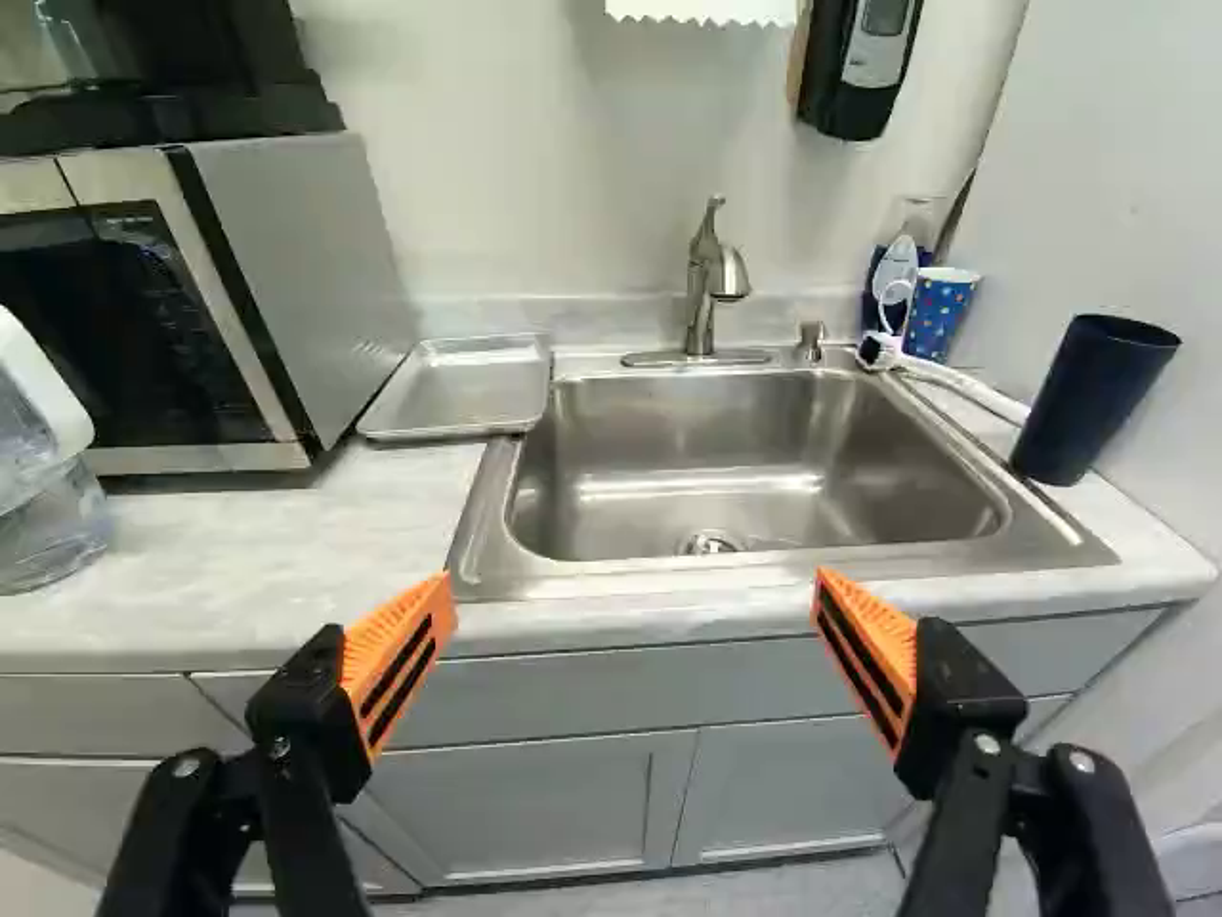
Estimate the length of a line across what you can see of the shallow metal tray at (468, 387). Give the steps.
Physical size ≈ 23.7 cm
Edge pixels: (381, 391), (548, 384)
Size in pixels = √((548 - 381)² + (391 - 384)²) = 167 px
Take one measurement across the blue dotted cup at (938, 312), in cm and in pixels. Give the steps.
Physical size ≈ 7.5 cm
Edge pixels: (912, 306), (962, 318)
Size in pixels = √((962 - 912)² + (318 - 306)²) = 51 px
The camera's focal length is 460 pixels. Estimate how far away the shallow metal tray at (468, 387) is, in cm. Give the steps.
Distance = focal length · physical size / size in pixels = 460 · 23.7 / 167 = 65.3 cm
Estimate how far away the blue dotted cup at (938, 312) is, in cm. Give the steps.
Distance = focal length · physical size / size in pixels = 460 · 7.5 / 51 = 67.6 cm
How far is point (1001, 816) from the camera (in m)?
0.09
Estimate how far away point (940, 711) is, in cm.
10.9
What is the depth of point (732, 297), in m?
0.52
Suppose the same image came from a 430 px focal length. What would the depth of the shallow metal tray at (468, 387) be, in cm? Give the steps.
Distance = focal length · physical size / size in pixels = 430 · 23.7 / 167 = 61.0 cm
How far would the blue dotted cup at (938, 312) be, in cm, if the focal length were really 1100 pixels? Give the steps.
Distance = focal length · physical size / size in pixels = 1100 · 7.5 / 51 = 161.8 cm
